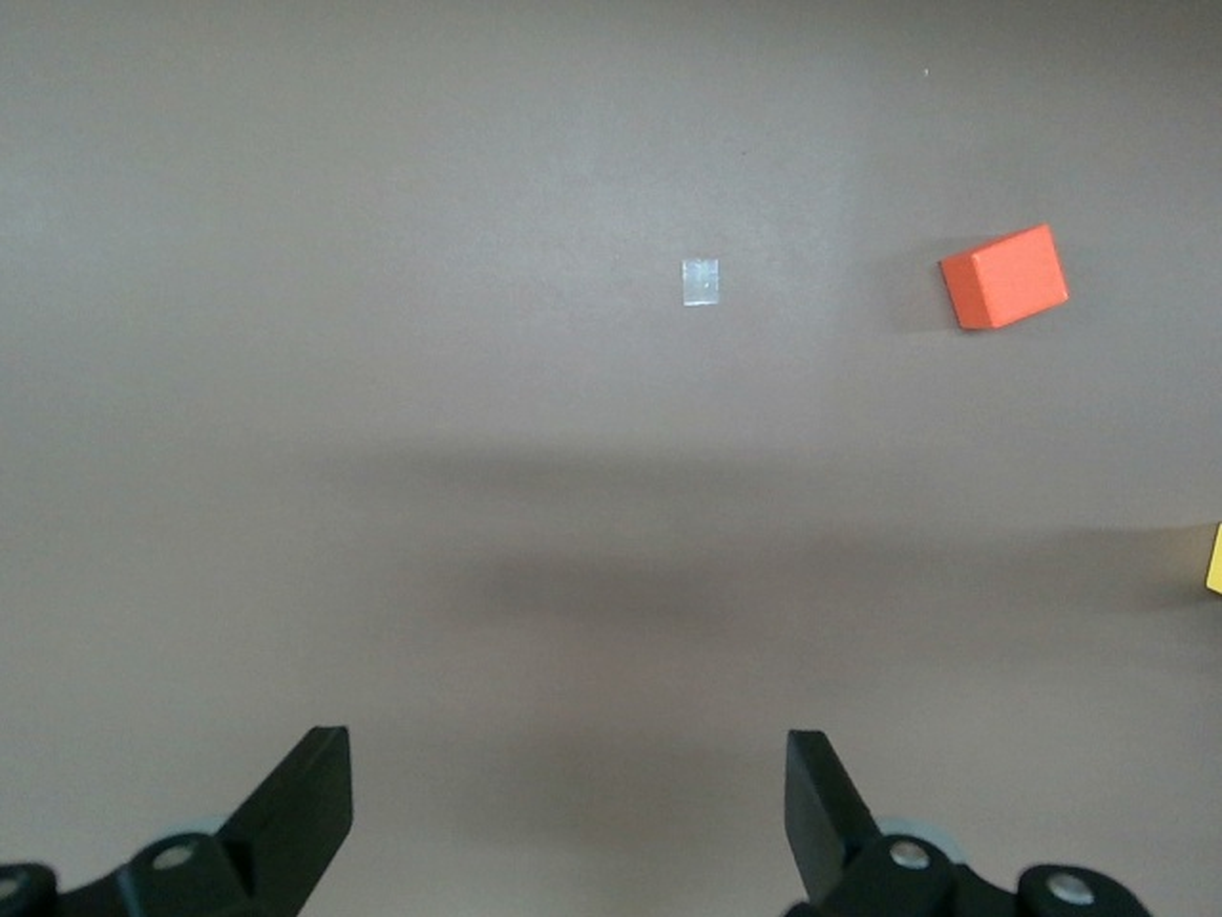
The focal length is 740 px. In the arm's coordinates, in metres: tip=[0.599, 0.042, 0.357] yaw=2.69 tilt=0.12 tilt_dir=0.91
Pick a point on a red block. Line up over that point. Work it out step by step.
Red block: pixel (1007, 277)
Spot straight below the gripper: (614, 451)
Error right in the image ≈ 0.245 m
Error up in the image ≈ 0.111 m
Image right, in the arm's axes = (cos(yaw), sin(yaw)) = (cos(2.69), sin(2.69)) = (-0.900, 0.436)
Image up, in the arm's axes = (-sin(yaw), cos(yaw)) = (-0.436, -0.900)
Move = error right * image right + error up * image up = 0.245 * (-0.900, 0.436) + 0.111 * (-0.436, -0.900) = (-0.269, 0.007) m
New position = tip + move = (0.599, 0.042) + (-0.269, 0.007) = (0.330, 0.049) m
Distance to move = sqrt((-0.269)^2 + 0.007^2) = 0.269 m
Already lined up (within 0.02 m)? 0.269 >= 0.02, so no
